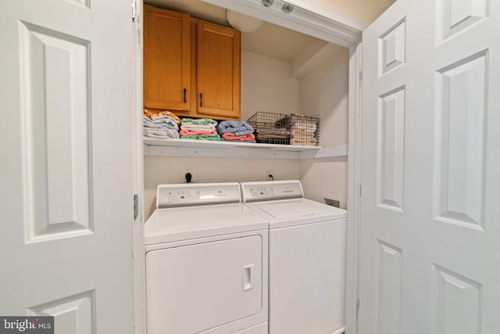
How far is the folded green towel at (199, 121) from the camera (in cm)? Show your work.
Opposite edges: (180, 121), (217, 122)
Real size ≈ 31.0 cm
Apparent size = √((217 - 180)² + (122 - 121)²) = 37 px
Focal length ≈ 170 px
Depth = focal length × real size / apparent size = 170 × 31.0 / 37 = 142.4 cm
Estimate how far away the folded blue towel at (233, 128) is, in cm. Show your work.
Opposite edges: (217, 127), (253, 128)
Real size ≈ 32.8 cm
Apparent size = √((253 - 217)² + (128 - 127)²) = 36 px
Depth = focal length × real size / apparent size = 170 × 32.8 / 36 = 154.9 cm
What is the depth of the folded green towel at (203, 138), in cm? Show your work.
Opposite edges: (181, 138), (220, 137)
Real size ≈ 33.5 cm
Apparent size = √((220 - 181)² + (138 - 137)²) = 39 px
Depth = focal length × real size / apparent size = 170 × 33.5 / 39 = 146.0 cm
